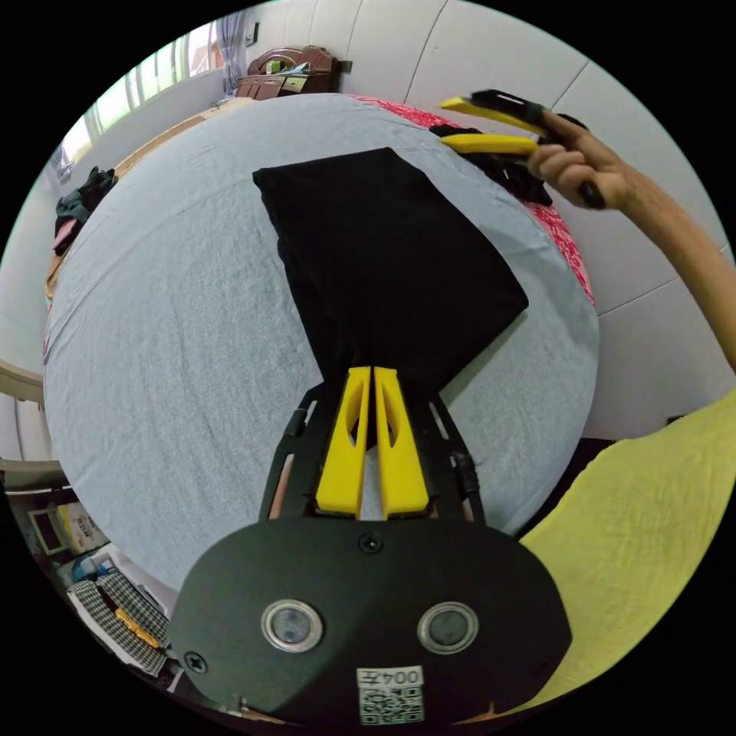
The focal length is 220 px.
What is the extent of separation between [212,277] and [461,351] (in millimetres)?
286

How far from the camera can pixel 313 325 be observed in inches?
7.49

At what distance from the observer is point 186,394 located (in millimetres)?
160

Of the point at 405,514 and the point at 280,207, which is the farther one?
the point at 280,207

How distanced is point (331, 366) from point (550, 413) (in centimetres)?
28.2

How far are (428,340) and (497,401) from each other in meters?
0.10

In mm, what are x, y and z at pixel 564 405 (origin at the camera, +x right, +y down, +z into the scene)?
(275, 43, 232)

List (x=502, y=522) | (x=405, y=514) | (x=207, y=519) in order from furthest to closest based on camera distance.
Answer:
(x=502, y=522) → (x=207, y=519) → (x=405, y=514)

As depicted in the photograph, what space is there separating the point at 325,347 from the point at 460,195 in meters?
0.36

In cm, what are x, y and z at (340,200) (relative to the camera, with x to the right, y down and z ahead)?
(-4.1, -22.7, 22.5)

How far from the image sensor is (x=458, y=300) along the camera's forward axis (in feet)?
0.74

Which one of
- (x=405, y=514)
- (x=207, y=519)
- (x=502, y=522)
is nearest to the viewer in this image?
(x=405, y=514)

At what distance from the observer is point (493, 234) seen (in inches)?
10.58

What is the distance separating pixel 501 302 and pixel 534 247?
20.4 centimetres

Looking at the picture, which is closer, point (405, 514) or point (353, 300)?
point (405, 514)

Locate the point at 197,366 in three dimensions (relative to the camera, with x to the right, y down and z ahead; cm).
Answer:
(-16.9, -0.9, 16.7)

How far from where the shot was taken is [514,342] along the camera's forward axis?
9.15 inches

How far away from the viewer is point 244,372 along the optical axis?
176 mm

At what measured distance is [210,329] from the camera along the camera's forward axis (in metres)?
0.18

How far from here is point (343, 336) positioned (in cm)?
19.8

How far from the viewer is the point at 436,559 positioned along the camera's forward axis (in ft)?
0.14

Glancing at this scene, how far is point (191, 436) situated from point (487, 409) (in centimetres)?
29.8

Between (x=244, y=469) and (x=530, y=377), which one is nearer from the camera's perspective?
(x=244, y=469)
